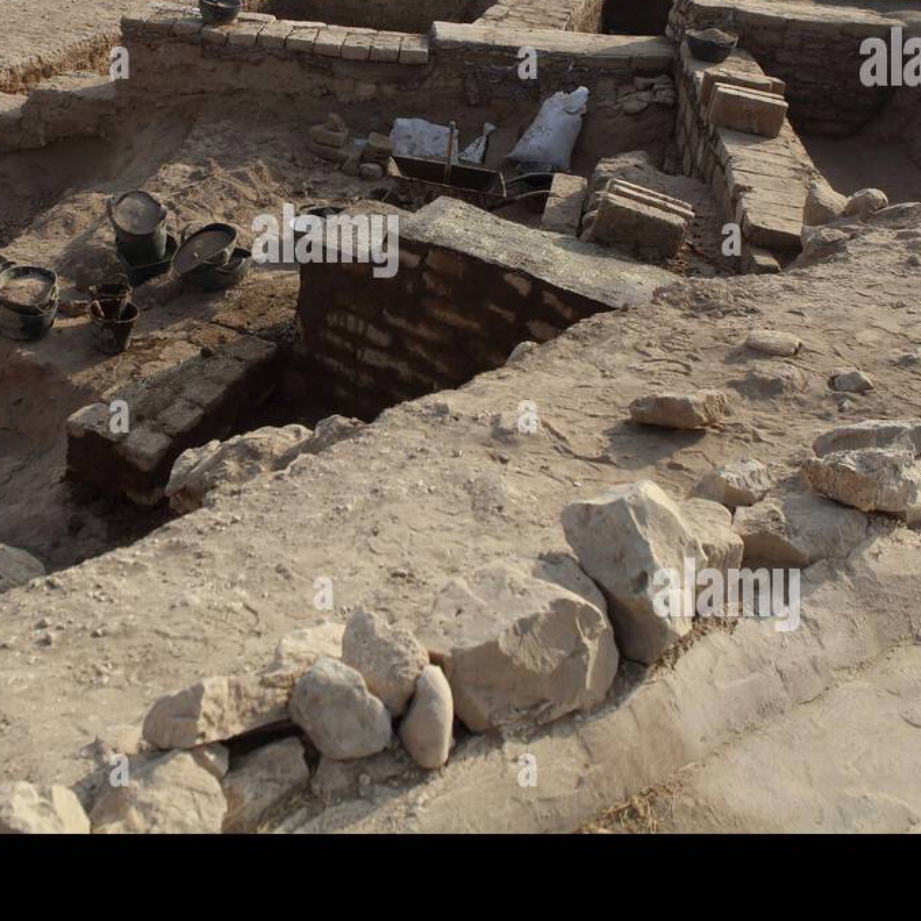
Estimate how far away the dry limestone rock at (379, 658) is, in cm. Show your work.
Endpoints: (348, 616), (415, 689)
Real size ≈ 20.3 cm
Apparent size = sqrt((415 - 348)^2 + (689 - 616)^2) = 99 px
Focal length ≈ 1130 px
Distance from the camera = focal length * real size / apparent size = 1130 * 20.3 / 99 = 231.7 cm
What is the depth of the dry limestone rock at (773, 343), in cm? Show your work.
Endpoints: (744, 340), (802, 347)
Real size ≈ 21.8 cm
Apparent size = sqrt((802 - 744)^2 + (347 - 340)^2) = 58 px
Distance from the camera = focal length * real size / apparent size = 1130 * 21.8 / 58 = 424.7 cm
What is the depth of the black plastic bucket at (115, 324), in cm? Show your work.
Endpoints: (117, 302), (116, 354)
Real size ≈ 27.7 cm
Apparent size = sqrt((117 - 116)^2 + (354 - 302)^2) = 52 px
Distance from the camera = focal length * real size / apparent size = 1130 * 27.7 / 52 = 601.9 cm
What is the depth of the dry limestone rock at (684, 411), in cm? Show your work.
Endpoints: (628, 412), (729, 411)
Real size ≈ 33.2 cm
Apparent size = sqrt((729 - 628)^2 + (412 - 411)^2) = 101 px
Distance from the camera = focal length * real size / apparent size = 1130 * 33.2 / 101 = 371.4 cm
